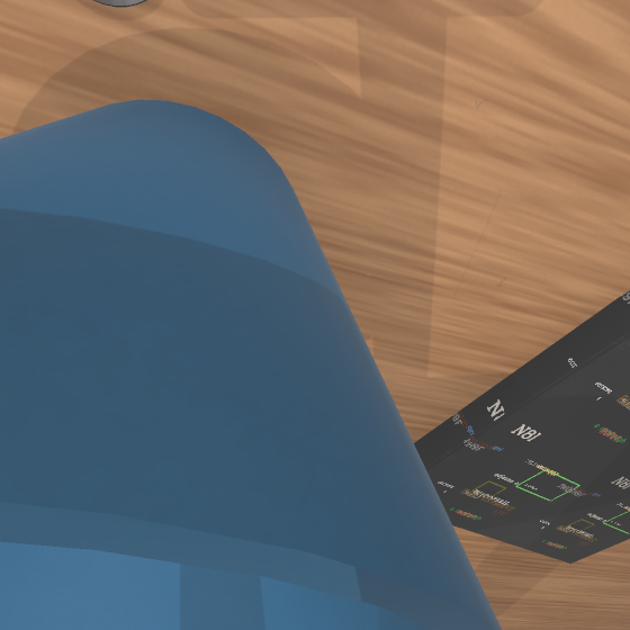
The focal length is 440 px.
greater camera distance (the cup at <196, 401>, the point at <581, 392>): point at <581, 392>
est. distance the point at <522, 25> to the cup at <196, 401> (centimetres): 9.8
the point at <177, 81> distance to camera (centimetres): 8.6
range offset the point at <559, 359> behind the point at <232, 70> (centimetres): 5.2
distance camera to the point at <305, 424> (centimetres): 2.5
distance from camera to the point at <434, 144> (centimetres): 9.8
